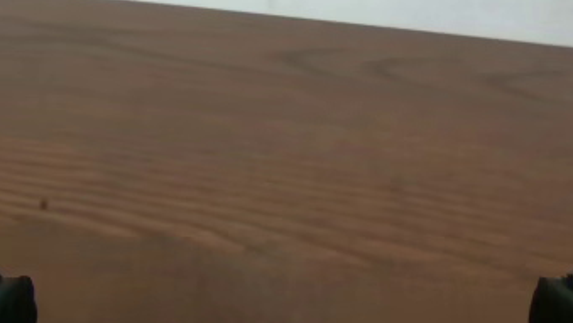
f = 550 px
### how far away is the spot at pixel (53, 308) from the camera in this shot
No need to be exact.
29 cm

### Find the depth of the spot at pixel (479, 159). No need to be exact.
42 cm

### Tell me whether the spot at pixel (24, 139) is closer to the camera than the spot at pixel (568, 75). Yes or no?
Yes

### What's the range from the camera to the spot at pixel (39, 173)? No need to be exact.
37 cm

### Estimate how far the spot at pixel (53, 308) lies from the spot at pixel (36, 169) in the physical scene. No need to be exact.
12 cm

### Check whether the distance from the camera to the spot at pixel (257, 212) exceeds 20 cm. Yes or no?
Yes

### What's the depth to the spot at pixel (36, 169)? No need to be exact.
37 cm

### Any idea how far the spot at pixel (479, 159) is from the spot at pixel (24, 139)? No need to be exact.
34 cm

